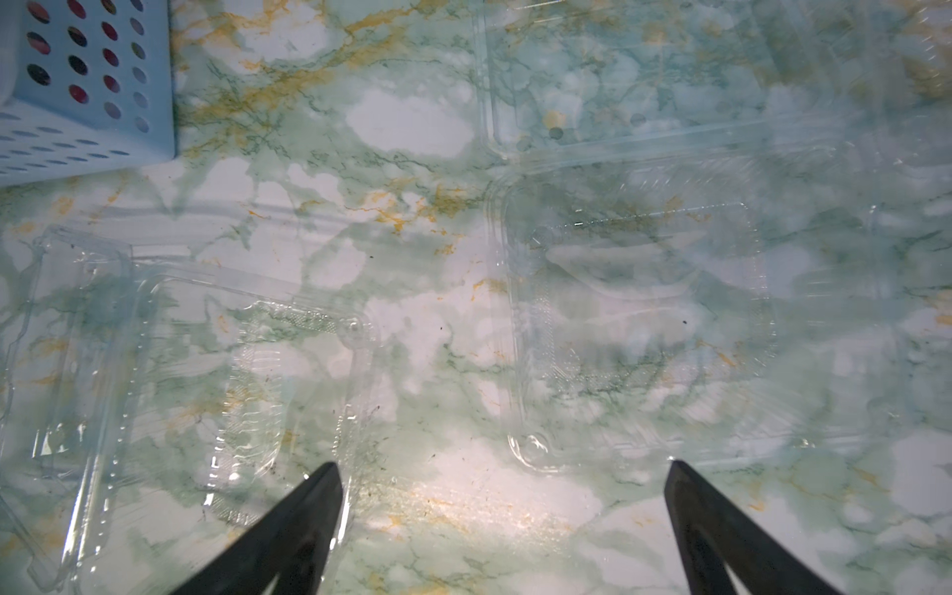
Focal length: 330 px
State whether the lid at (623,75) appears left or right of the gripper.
right

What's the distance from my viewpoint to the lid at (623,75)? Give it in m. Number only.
0.210

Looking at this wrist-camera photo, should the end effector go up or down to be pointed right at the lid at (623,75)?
up

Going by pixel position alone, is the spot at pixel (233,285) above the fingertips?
yes

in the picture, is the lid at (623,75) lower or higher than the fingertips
higher

